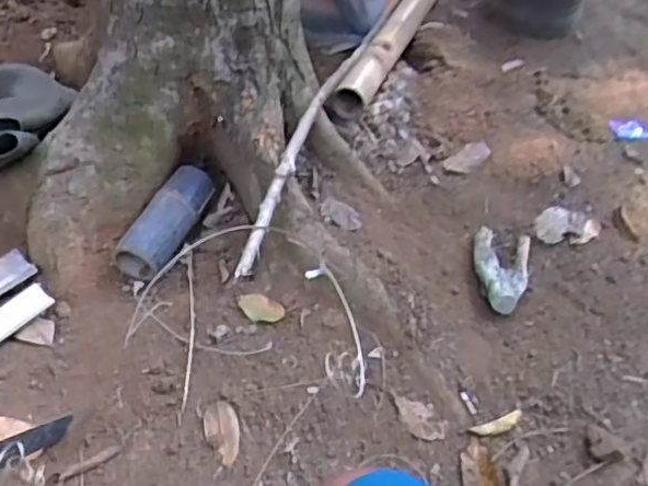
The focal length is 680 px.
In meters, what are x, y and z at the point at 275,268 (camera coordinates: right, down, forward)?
(-0.088, 0.046, 1.221)

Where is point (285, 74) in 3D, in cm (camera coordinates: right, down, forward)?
(-7.7, -33.4, 135.0)

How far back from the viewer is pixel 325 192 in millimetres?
1338

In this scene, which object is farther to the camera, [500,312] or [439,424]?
[500,312]

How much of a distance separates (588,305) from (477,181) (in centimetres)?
33.0

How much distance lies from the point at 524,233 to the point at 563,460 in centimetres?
44.9

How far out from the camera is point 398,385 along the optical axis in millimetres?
1082

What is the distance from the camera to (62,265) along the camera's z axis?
1197 mm

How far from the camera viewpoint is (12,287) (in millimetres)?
1158

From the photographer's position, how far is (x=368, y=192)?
136.0 centimetres

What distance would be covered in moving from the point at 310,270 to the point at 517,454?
43.0cm

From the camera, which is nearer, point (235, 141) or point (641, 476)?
point (641, 476)

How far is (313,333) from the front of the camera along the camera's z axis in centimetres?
115.1

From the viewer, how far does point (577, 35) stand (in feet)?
6.127

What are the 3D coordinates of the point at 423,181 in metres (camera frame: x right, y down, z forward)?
(0.203, -0.127, 1.407)

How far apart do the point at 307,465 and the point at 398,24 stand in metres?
1.131

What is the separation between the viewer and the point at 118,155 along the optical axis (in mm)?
1238

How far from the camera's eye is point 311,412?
1043 mm

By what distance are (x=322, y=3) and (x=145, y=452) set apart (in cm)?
131.9

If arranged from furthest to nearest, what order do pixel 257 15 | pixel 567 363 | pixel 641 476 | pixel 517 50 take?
pixel 517 50, pixel 257 15, pixel 567 363, pixel 641 476

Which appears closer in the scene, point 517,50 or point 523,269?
point 523,269

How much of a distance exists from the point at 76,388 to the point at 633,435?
862 millimetres

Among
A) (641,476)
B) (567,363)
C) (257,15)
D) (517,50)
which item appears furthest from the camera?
(517,50)
